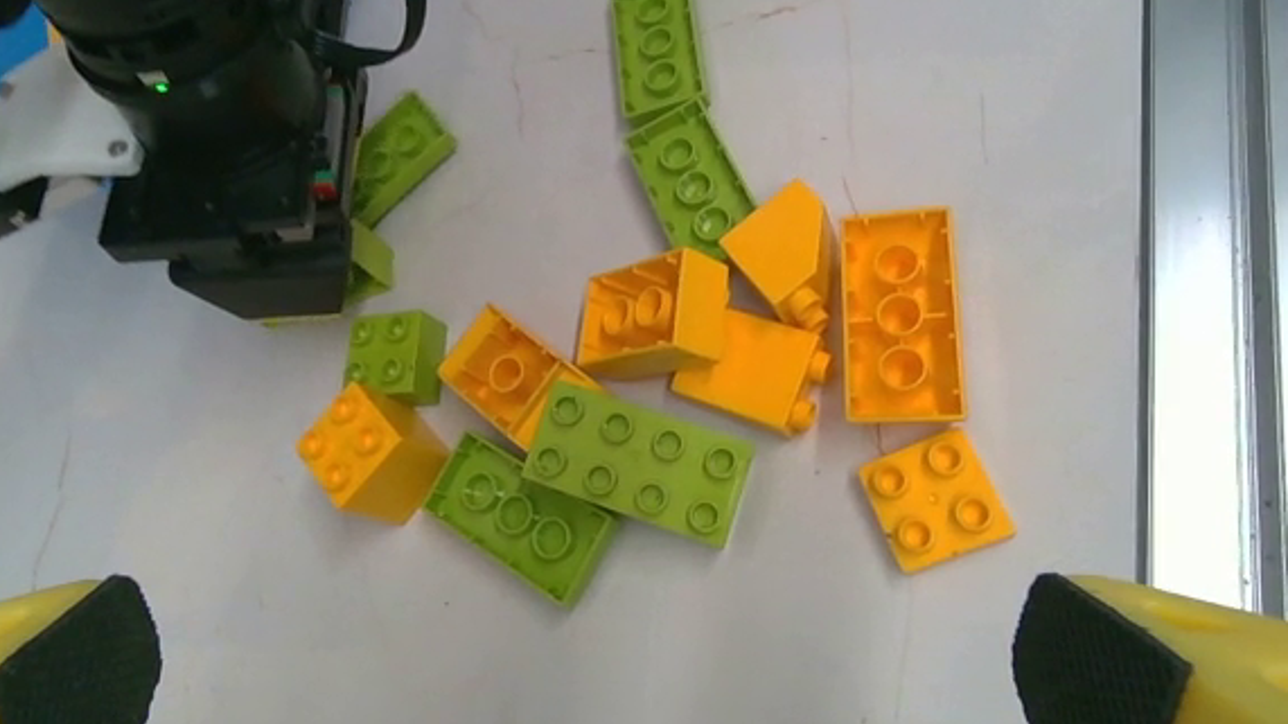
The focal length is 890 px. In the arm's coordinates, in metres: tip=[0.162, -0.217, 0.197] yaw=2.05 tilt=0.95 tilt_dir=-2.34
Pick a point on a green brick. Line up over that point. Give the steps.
Green brick: at (549, 537)
Spot straight below the gripper: (851, 669)
Offset right in the image ≈ -0.087 m
Offset up in the image ≈ 0.042 m
Image right, in the arm's axes = (cos(yaw), sin(yaw)) = (cos(2.05), sin(2.05)) = (-0.461, 0.887)
Image up, in the arm's axes = (-sin(yaw), cos(yaw)) = (-0.887, -0.461)
Move = offset right × image right + offset up × image up = -0.087 × (-0.461, 0.887) + 0.042 × (-0.887, -0.461) = (0.003, -0.097) m
Target = tip + move = (0.162, -0.217) + (0.003, -0.097) = (0.165, -0.314) m
Length of the move = √(0.003² + (-0.097)²) = 0.097 m
Already lined up (within 0.02 m)? 0.097 ≥ 0.02, so no
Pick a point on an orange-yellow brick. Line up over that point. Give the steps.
Orange-yellow brick: at (368, 452)
Spot straight below the gripper: (851, 669)
Offset right in the image ≈ -0.135 m
Offset up in the image ≈ 0.067 m
Image right, in the arm's axes = (cos(yaw), sin(yaw)) = (cos(2.05), sin(2.05)) = (-0.461, 0.887)
Image up, in the arm's axes = (-sin(yaw), cos(yaw)) = (-0.887, -0.461)
Move = offset right × image right + offset up × image up = -0.135 × (-0.461, 0.887) + 0.067 × (-0.887, -0.461) = (0.003, -0.151) m
Target = tip + move = (0.162, -0.217) + (0.003, -0.151) = (0.165, -0.368) m
Length of the move = √(0.003² + (-0.151)²) = 0.151 m
Already lined up (within 0.02 m)? 0.151 ≥ 0.02, so no
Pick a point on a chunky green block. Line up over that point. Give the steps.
Chunky green block: at (659, 470)
Spot straight below the gripper: (851, 669)
Offset right in the image ≈ -0.043 m
Offset up in the image ≈ 0.055 m
Image right, in the arm's axes = (cos(yaw), sin(yaw)) = (cos(2.05), sin(2.05)) = (-0.461, 0.887)
Image up, in the arm's axes = (-sin(yaw), cos(yaw)) = (-0.887, -0.461)
Move = offset right × image right + offset up × image up = -0.043 × (-0.461, 0.887) + 0.055 × (-0.887, -0.461) = (-0.029, -0.063) m
Target = tip + move = (0.162, -0.217) + (-0.029, -0.063) = (0.133, -0.280) m
Length of the move = √((-0.029)² + (-0.063)²) = 0.069 m
Already lined up (within 0.02 m)? 0.069 ≥ 0.02, so no
